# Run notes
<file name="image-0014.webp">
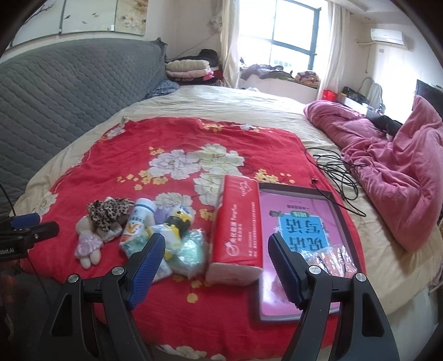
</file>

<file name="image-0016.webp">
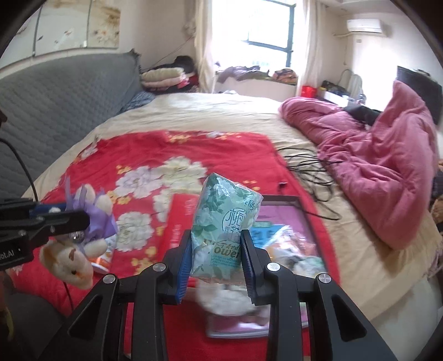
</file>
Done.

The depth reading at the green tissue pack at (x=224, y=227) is 11 cm.
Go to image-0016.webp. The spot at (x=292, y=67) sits 263 cm from the camera.
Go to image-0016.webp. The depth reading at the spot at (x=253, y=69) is 237 cm.
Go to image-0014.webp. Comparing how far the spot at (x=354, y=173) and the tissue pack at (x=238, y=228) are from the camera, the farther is the spot at (x=354, y=173).
